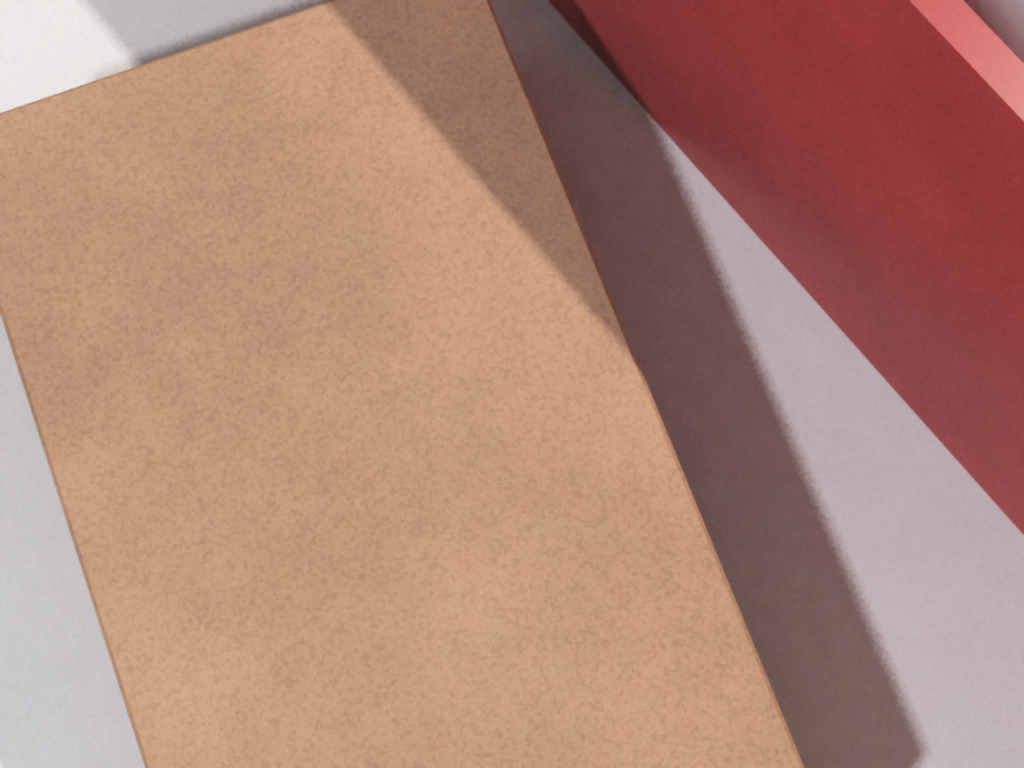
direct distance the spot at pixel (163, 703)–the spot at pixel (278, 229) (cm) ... 8.7
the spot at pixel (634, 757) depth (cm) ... 29.7
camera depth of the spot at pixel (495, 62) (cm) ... 32.9
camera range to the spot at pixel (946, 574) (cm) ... 35.2
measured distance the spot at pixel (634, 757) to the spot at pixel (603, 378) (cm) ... 6.7
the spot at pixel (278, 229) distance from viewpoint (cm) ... 32.0
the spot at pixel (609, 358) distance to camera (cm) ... 31.5
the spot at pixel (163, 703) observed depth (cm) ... 29.9
